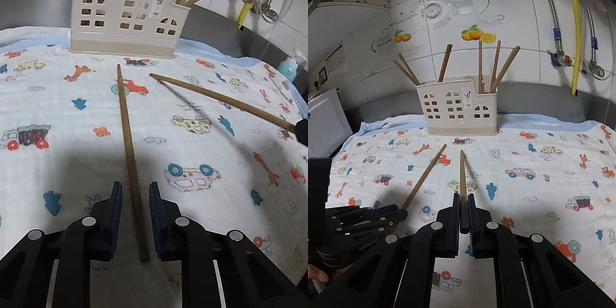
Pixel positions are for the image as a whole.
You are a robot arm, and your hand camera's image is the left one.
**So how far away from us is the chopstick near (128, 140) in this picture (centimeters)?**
From the viewpoint of this photo, the chopstick near (128, 140) is 15.9 centimeters away.

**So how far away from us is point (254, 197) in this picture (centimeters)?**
From the viewpoint of this photo, point (254, 197) is 16.1 centimeters away.

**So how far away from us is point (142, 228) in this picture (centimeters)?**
From the viewpoint of this photo, point (142, 228) is 11.7 centimeters away.

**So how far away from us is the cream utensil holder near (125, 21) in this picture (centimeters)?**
From the viewpoint of this photo, the cream utensil holder near (125, 21) is 21.5 centimeters away.

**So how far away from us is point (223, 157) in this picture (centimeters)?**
From the viewpoint of this photo, point (223, 157) is 18.0 centimeters away.

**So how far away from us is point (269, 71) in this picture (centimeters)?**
From the viewpoint of this photo, point (269, 71) is 43.3 centimeters away.

